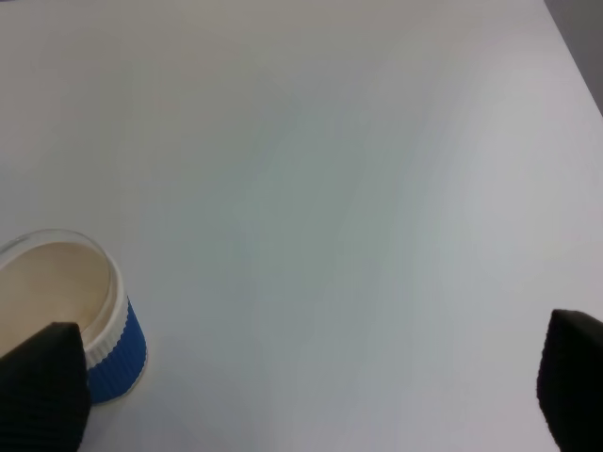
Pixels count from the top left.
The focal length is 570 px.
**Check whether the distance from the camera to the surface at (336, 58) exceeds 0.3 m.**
yes

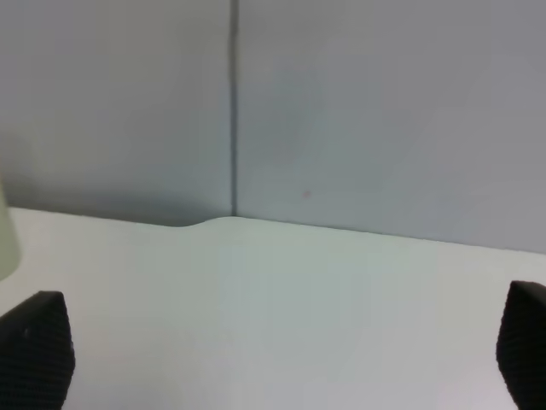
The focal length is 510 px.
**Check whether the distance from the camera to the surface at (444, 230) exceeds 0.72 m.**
no

